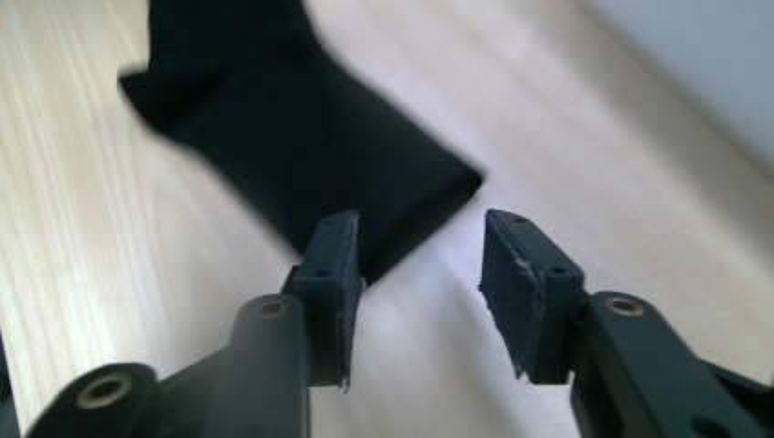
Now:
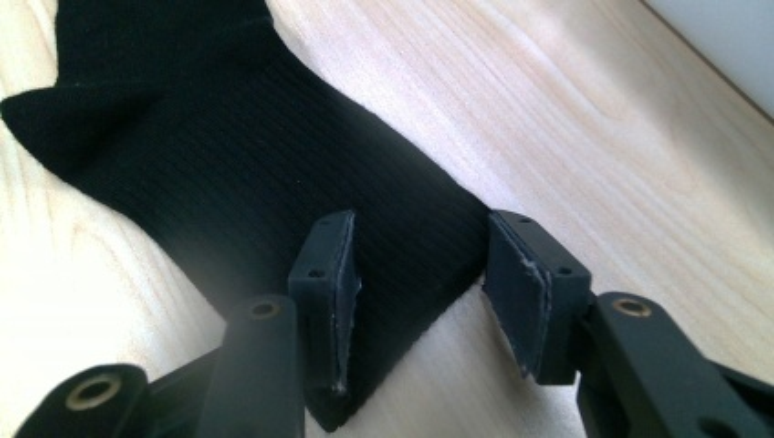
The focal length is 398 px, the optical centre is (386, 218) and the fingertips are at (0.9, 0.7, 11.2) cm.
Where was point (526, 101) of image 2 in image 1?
[502, 92]
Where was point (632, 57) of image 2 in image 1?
[586, 57]
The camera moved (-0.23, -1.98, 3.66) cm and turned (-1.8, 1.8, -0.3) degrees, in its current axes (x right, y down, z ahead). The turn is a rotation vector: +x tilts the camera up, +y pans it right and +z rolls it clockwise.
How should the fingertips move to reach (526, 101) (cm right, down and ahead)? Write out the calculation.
In image 1: (502, 92)
Lens distortion: small
Without the rotation = (502, 92) rotated by (1.8, -1.8, 0.3) degrees = (490, 80)
Disparity in x = 490 − 526 = -36 px
Pixels from centre = 490 − 386 = 104 px
Depth = (focal length × move right − pixels from centre × move ahead) / disparity = (398 × (-0.23) − 104 × 3.66) / (-36) = (-91.54 − 380.64) / (-36) = -472.18 / (-36) = 13.1 cm
Right of the camera = (x − centre x) × depth / focal length = (526 − 386) × 13.1 / 398 = 4.6 cm
Down from the camera = (y − centre y) × depth / focal length = (101 − 218) × 13.1 / 398 = -3.9 cm
From the fingertips = (right, down, depth) − fingertips = (4.6, -3.9, 13.1) − (0.9, 0.7, 11.2) = (3.7, -4.6, 1.9) cm
Between the fingers? no
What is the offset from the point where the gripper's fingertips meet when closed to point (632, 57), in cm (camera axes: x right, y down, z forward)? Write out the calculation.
In image 1: (586, 57)
Lens distortion: small
Without the rotation = (586, 57) rotated by (1.8, -1.8, 0.3) degrees = (574, 46)
Disparity in x = 574 − 632 = -58 px
Pixels from centre = 574 − 386 = 188 px
Depth = (focal length × move right − pixels from centre × move ahead) / disparity = (398 × (-0.23) − 188 × 3.66) / (-58) = (-91.54 − 688.08) / (-58) = -779.62 / (-58) = 13.4 cm
Right of the camera = (x − centre x) × depth / focal length = (632 − 386) × 13.4 / 398 = 8.3 cm
Down from the camera = (y − centre y) × depth / focal length = (57 − 218) × 13.4 / 398 = -5.4 cm
From the fingertips = (right, down, depth) − fingertips = (8.3, -5.4, 13.4) − (0.9, 0.7, 11.2) = (7.4, -6.1, 2.2) cm
Between the fingers? no
